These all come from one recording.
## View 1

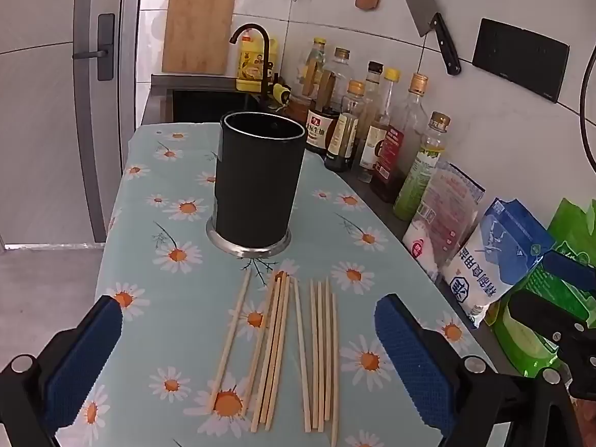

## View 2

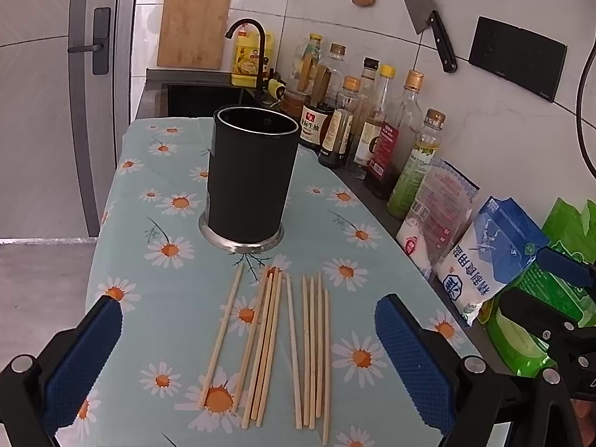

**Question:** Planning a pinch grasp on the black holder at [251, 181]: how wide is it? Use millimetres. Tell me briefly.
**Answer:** About 101 mm.

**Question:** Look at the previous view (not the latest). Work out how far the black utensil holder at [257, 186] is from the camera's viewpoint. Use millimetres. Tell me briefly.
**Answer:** Somewhere near 360 mm.

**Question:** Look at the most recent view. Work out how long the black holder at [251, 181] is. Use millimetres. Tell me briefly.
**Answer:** About 183 mm.

